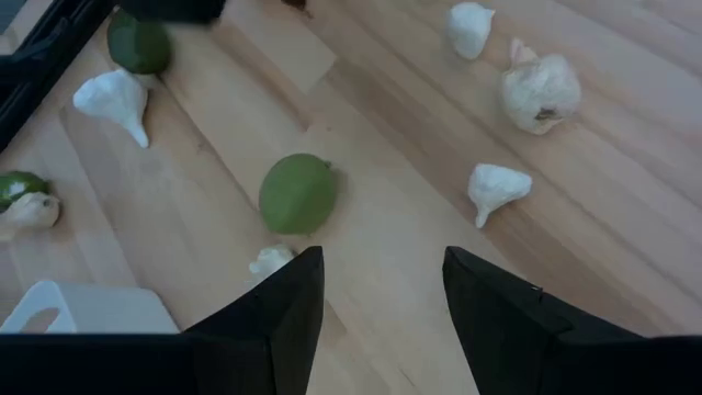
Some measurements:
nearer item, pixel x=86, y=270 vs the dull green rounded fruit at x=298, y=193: the dull green rounded fruit at x=298, y=193
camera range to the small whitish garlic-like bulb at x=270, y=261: 252 mm
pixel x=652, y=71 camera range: 206 mm
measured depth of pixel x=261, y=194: 247 mm
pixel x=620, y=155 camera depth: 204 mm
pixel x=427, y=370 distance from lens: 221 mm
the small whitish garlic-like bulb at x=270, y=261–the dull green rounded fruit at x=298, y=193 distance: 55 mm
